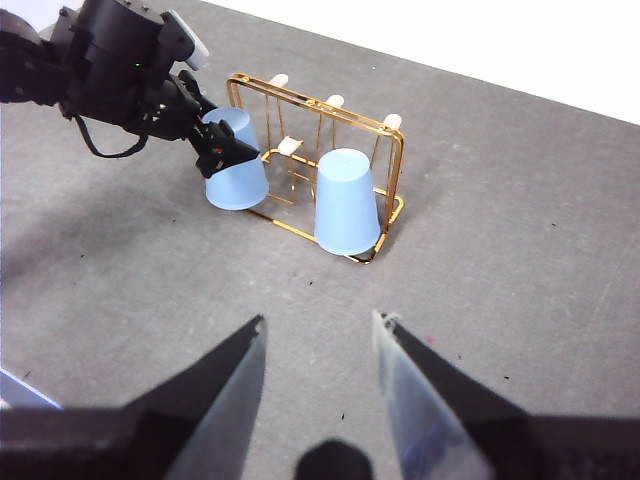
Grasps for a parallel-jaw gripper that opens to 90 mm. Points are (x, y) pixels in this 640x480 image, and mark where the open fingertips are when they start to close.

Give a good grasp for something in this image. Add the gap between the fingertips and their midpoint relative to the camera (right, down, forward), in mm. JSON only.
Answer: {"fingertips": [[307, 190], [382, 195]], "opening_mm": 83, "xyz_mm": [18, -50, 496]}

